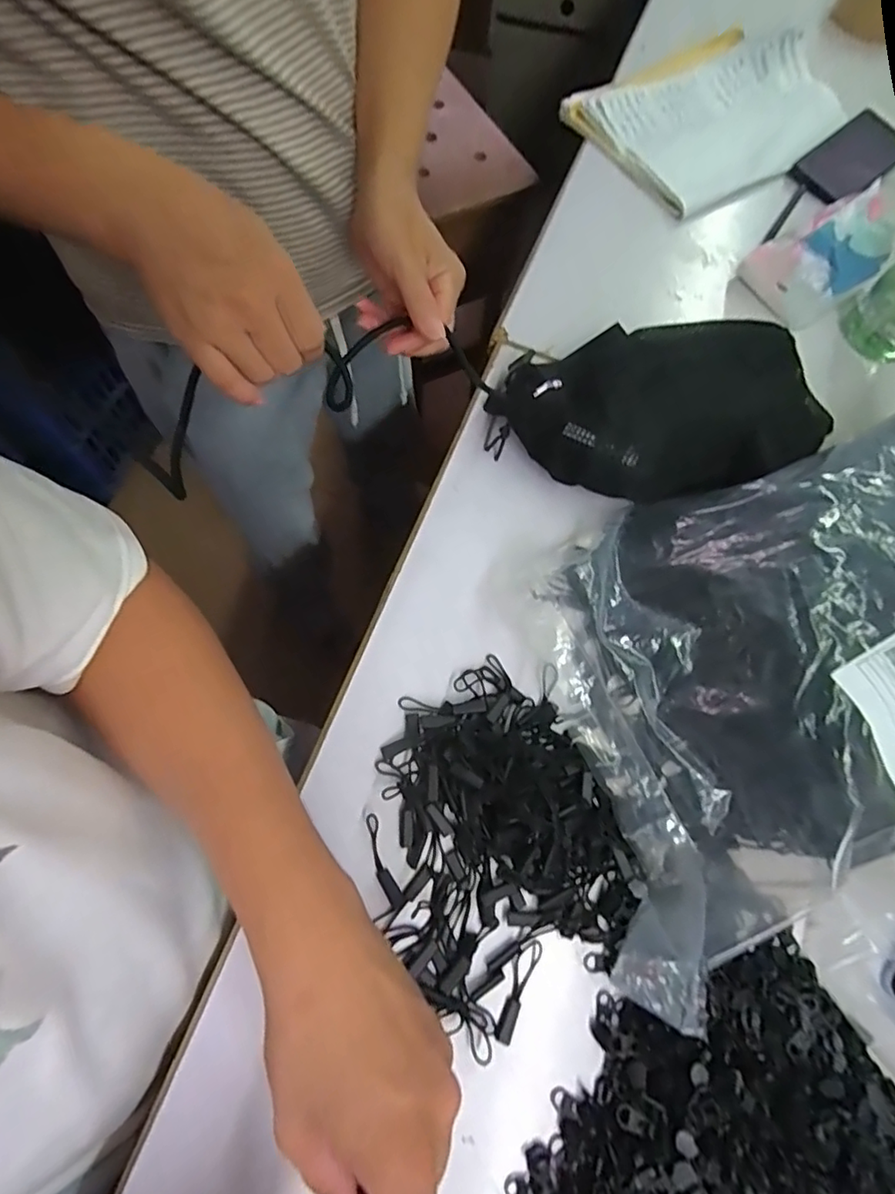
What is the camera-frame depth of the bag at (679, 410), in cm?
45.4
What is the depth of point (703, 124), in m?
0.640
